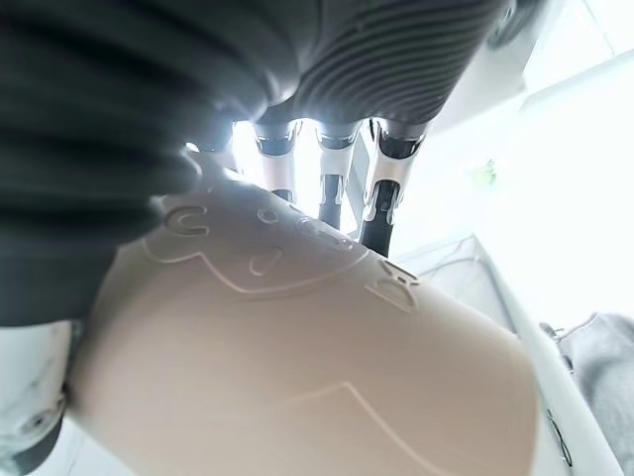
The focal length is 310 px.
Comparing pixel (528, 374) with pixel (359, 427), the object at greater depth is pixel (528, 374).
Pixel (160, 384) has a depth from the camera of 2.6 inches.
A string stretched from pixel (528, 374) to pixel (359, 427) would measure 2.2 inches.
From the lens, pixel (204, 185) is about 3.4 inches away.
Pixel (325, 236) lies at roughly 3.7 inches from the camera.
The distance separating pixel (325, 236) and pixel (204, 185) is roughly 1.5 inches.
Pixel (360, 302) is at a depth of 3.3 inches.
